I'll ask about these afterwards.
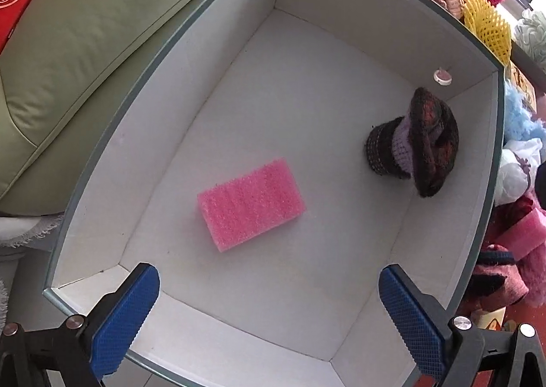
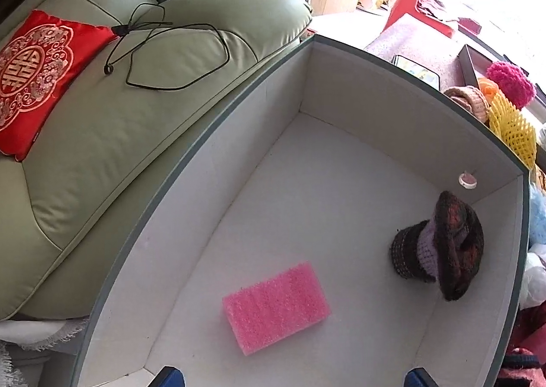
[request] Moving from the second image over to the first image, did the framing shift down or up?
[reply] down
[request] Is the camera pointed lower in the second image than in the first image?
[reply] no
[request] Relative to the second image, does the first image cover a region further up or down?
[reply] down
